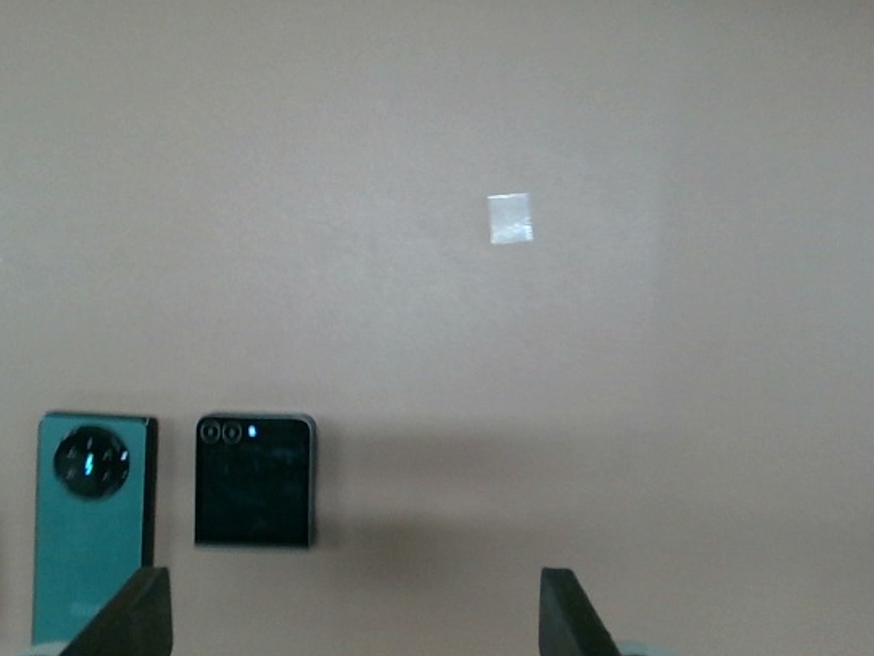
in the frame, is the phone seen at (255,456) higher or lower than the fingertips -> Higher
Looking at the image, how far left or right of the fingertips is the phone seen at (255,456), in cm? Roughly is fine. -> 8 left
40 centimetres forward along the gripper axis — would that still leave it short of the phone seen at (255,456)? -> No
